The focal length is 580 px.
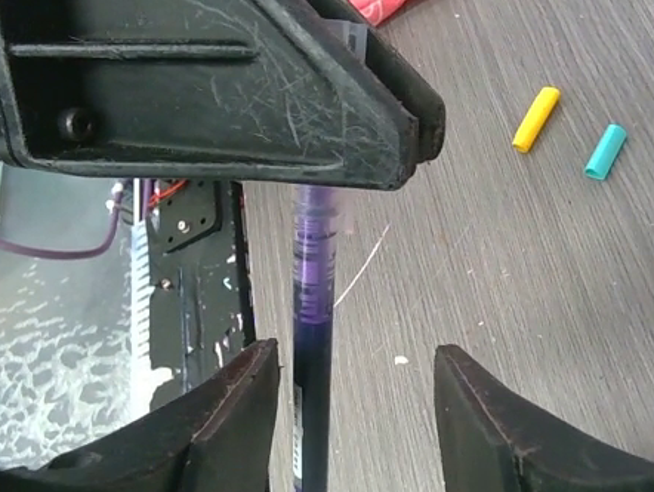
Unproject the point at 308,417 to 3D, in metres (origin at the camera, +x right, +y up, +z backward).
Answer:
(-0.004, -0.042, -0.140)

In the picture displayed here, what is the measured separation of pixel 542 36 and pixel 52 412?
53.0cm

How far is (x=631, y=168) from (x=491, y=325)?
0.392 ft

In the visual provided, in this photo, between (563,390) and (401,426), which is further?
(401,426)

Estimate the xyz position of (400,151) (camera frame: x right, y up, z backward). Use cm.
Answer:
(1.3, 1.7, -10.5)

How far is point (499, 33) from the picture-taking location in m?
0.41

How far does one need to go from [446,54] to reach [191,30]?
354 millimetres

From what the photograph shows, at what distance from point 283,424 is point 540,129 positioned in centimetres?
26.1

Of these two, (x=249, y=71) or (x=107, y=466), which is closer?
(x=107, y=466)

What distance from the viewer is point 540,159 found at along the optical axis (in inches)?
14.09

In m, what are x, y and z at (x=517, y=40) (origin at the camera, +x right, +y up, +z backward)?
(0.131, 0.141, -0.400)

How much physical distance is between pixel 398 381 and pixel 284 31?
11.36 inches

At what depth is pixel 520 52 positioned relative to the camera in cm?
39.5

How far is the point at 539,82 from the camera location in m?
0.38

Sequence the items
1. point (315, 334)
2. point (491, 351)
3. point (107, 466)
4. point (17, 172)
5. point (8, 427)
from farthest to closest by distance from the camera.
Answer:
1. point (17, 172)
2. point (8, 427)
3. point (491, 351)
4. point (315, 334)
5. point (107, 466)

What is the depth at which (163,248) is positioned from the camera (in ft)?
1.77

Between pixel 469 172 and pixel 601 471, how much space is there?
1.101 ft

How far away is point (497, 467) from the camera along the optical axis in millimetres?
77

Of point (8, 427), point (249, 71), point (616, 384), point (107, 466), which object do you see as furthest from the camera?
point (8, 427)

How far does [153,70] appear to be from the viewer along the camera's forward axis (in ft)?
0.39

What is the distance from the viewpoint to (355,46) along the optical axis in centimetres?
11.8

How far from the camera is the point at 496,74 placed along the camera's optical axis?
1.313 ft
